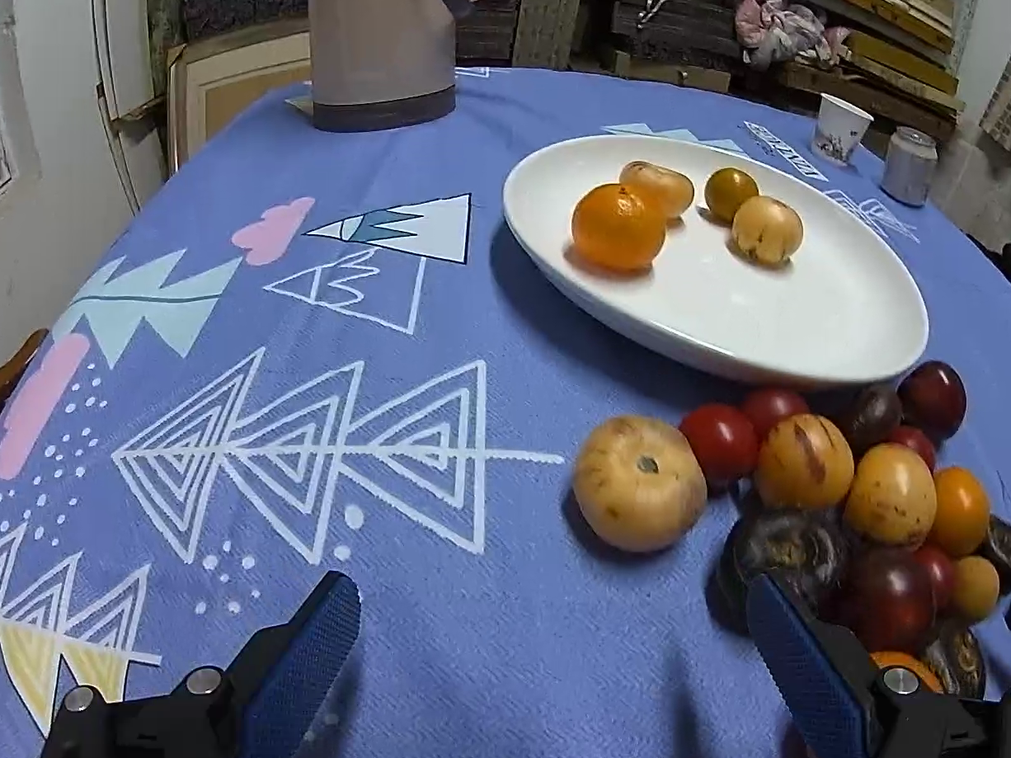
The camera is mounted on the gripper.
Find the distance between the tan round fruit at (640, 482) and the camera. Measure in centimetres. Approximately 15.1 cm
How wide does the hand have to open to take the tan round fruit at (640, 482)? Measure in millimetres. Approximately 41 mm
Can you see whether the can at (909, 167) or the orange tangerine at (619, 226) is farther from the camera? The can
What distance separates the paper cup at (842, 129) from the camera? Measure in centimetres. Approximately 46.8 cm
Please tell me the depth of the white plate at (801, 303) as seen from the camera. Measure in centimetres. Approximately 26.5 cm
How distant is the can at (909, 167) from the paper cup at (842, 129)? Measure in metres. Approximately 0.096 m
